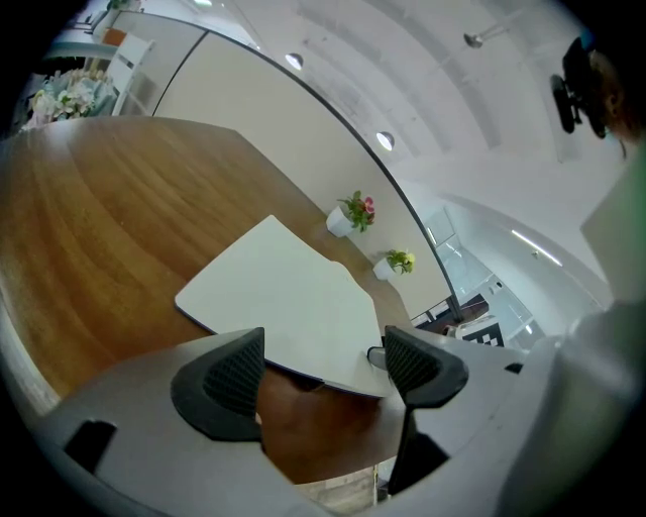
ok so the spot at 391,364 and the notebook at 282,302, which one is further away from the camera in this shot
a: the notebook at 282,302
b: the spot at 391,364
a: the notebook at 282,302
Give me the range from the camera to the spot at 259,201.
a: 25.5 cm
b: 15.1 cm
a: 25.5 cm
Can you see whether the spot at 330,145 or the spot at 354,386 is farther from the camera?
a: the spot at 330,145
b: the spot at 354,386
a: the spot at 330,145
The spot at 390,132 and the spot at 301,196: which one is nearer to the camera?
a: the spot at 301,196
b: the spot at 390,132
a: the spot at 301,196
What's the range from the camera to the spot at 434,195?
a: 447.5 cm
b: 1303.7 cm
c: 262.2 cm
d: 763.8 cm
c: 262.2 cm
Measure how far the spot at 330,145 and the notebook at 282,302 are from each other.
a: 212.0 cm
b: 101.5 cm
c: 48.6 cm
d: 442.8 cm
c: 48.6 cm
